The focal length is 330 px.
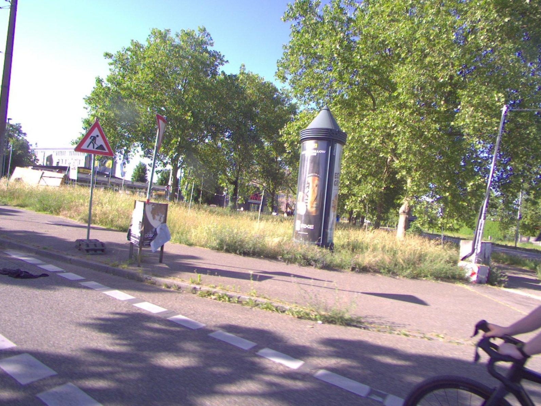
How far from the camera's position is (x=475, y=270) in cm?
1137

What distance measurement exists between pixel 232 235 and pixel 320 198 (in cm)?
353

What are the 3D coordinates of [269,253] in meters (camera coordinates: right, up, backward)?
(-0.02, -1.44, -9.81)

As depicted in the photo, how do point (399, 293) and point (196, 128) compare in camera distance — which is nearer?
point (399, 293)

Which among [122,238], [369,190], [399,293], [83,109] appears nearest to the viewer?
[399,293]

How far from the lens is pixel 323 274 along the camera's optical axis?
893cm

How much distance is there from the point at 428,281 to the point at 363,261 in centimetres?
222

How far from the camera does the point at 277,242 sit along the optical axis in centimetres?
1014

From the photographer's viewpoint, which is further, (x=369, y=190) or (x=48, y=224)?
(x=369, y=190)

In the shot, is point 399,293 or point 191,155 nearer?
point 399,293

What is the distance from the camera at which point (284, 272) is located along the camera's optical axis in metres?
8.27

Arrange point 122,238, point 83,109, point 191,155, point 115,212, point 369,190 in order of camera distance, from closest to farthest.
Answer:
point 122,238
point 115,212
point 369,190
point 191,155
point 83,109

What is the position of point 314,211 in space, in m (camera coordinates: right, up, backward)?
(1.52, -0.30, -11.51)

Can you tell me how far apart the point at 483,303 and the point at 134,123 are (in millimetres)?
27452

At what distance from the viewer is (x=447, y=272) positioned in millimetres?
10725

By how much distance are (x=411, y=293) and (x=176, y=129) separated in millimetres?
24186

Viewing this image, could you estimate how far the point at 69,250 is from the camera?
7558mm

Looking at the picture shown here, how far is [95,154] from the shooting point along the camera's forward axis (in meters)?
7.60

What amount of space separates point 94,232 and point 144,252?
3.26 meters

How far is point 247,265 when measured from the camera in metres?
8.39

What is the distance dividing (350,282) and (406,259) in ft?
13.1

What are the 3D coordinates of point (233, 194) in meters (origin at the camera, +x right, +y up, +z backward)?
(-4.77, 1.04, -43.81)

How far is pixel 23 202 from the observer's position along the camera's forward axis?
1517 centimetres
